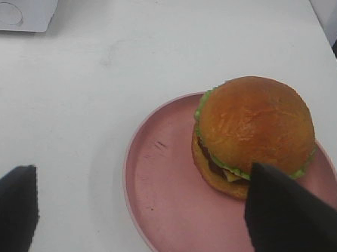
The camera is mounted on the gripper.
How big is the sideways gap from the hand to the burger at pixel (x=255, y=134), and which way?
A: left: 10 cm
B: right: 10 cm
B
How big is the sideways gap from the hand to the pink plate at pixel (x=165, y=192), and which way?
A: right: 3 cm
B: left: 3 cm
A
